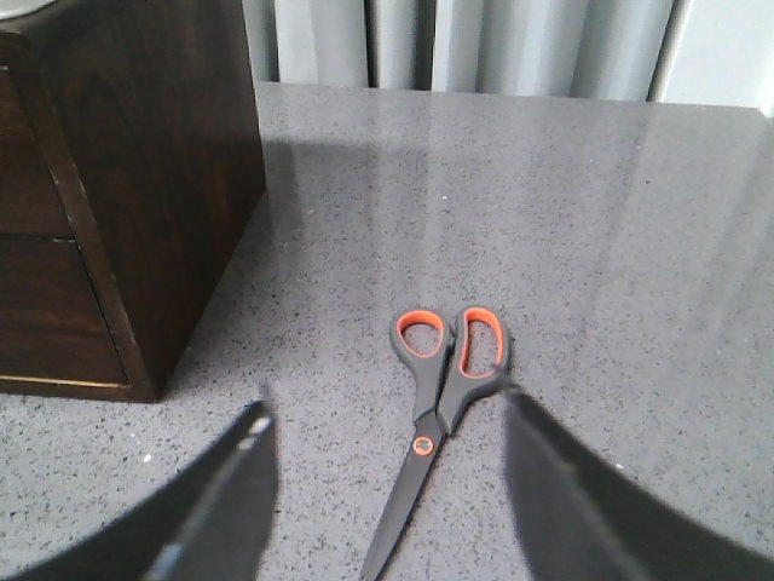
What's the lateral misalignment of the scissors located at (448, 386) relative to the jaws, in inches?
1.4 right
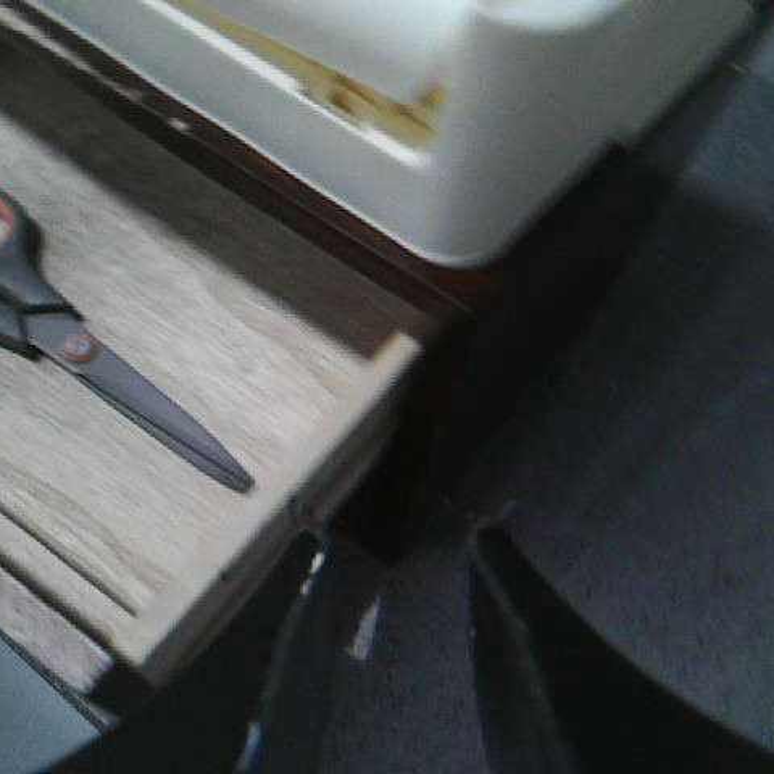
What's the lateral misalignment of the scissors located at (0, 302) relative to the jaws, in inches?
5.6 left
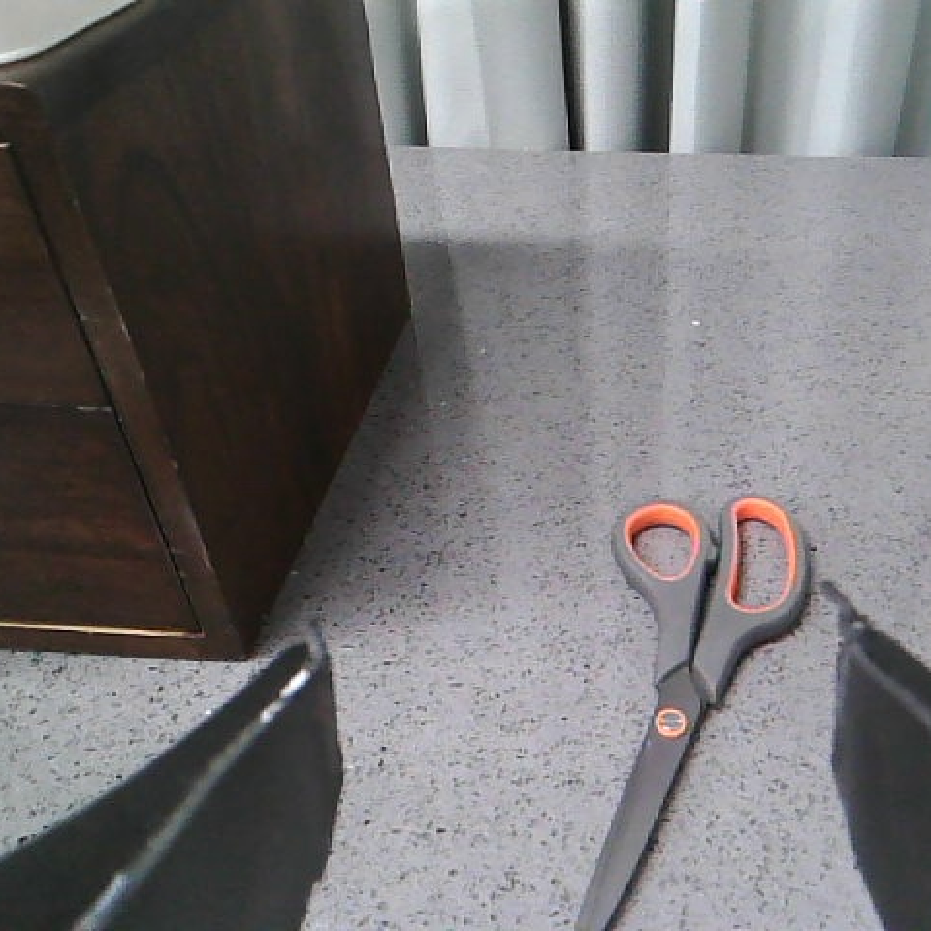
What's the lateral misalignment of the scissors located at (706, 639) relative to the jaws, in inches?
1.8 right
